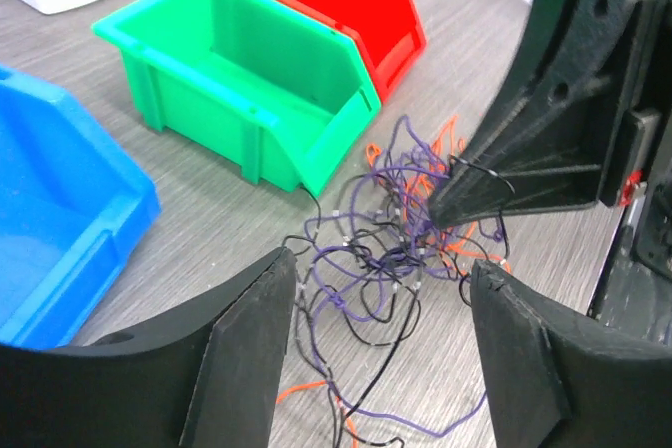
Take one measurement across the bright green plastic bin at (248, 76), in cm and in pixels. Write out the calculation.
True span ≈ 13.0 cm
Opposite edges: (196, 141), (273, 0)
Span in the image = √((273 − 196)² + (141 − 0)²) = 161 px
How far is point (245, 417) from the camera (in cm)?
9.3
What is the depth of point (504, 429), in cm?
9.8
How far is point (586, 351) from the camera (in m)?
0.063
